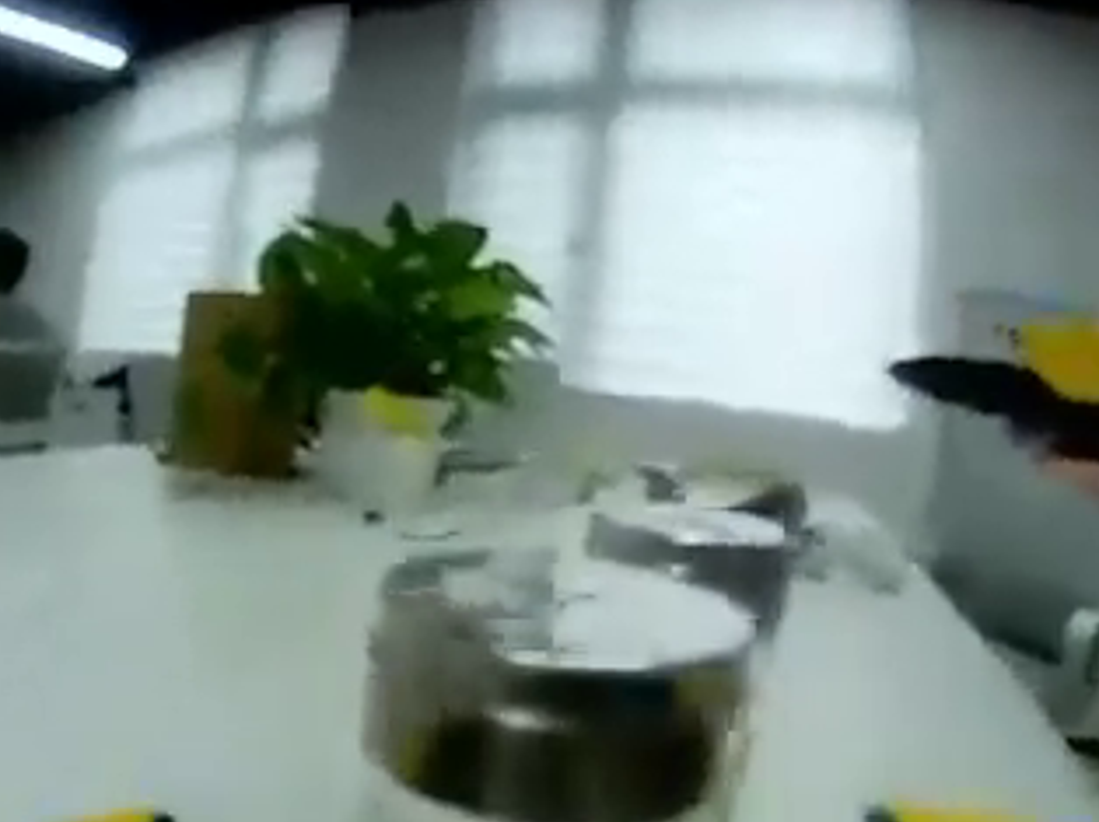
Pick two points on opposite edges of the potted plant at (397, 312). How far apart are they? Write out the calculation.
Physical span: about 33.0 cm
Opposite edges: (283, 412), (487, 235)
Span in pixels = sqrt((487 - 283)^2 + (412 - 235)^2) = 270 px
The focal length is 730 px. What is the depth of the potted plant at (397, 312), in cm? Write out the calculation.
Depth = focal length * physical span / span in pixels = 730 * 33.0 / 270 = 89.2 cm
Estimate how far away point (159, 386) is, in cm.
317.7
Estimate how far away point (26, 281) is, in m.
3.803
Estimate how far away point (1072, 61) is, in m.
1.685
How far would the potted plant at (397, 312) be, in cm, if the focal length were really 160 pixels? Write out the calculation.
Depth = focal length * physical span / span in pixels = 160 * 33.0 / 270 = 19.6 cm
